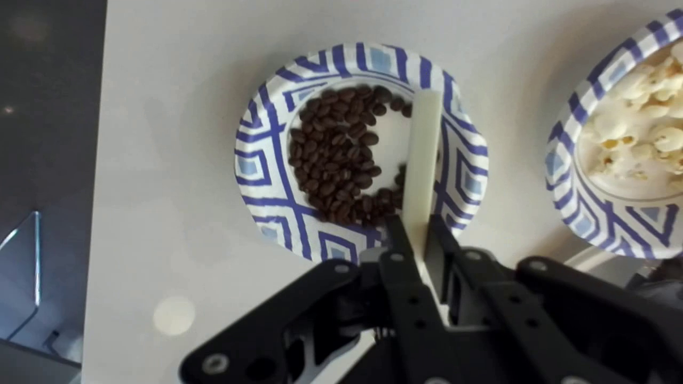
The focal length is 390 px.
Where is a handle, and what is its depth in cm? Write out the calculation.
Pixel: (422, 160)
Edges: (405, 179), (434, 182)
Size in the image = sqrt((434 - 405)**2 + (182 - 179)**2) = 29 px
Actual size ~ 1.1 cm
Distance = focal length * actual size / size in the image = 390 * 1.1 / 29 = 14.8 cm
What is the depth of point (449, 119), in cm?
21.4
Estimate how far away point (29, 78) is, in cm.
105.1
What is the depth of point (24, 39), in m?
1.000
